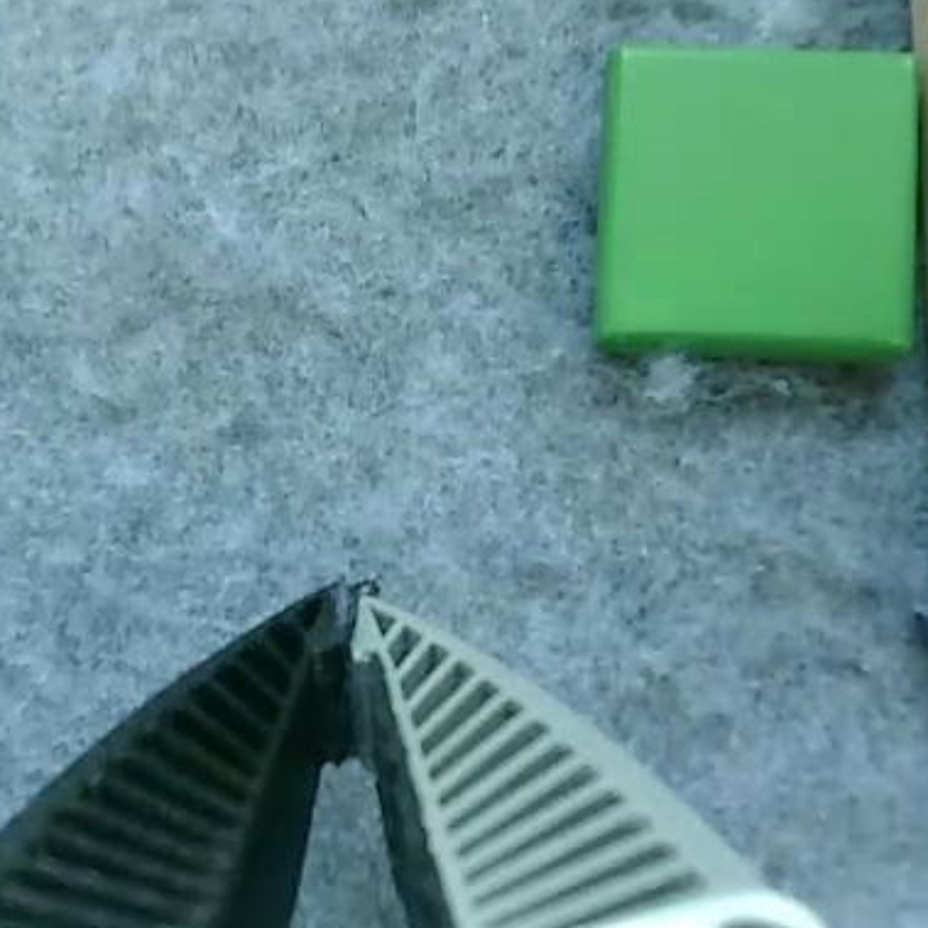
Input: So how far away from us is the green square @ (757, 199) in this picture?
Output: 12.4 centimetres.
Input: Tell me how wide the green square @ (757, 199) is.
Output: 3.5 centimetres.
